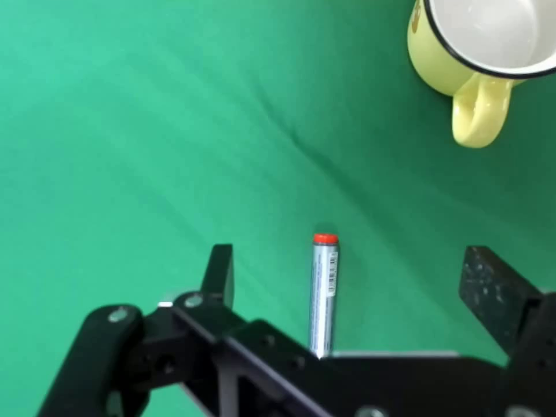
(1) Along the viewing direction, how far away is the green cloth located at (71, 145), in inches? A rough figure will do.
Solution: 13 inches
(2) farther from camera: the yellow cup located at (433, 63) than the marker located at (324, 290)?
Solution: no
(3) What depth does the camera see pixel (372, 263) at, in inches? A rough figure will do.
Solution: 12 inches
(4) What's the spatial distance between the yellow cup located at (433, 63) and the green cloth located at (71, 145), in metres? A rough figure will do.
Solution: 0.28 metres
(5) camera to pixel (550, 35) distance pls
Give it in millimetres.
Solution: 259 millimetres
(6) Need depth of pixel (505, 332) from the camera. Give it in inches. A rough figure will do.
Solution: 5 inches
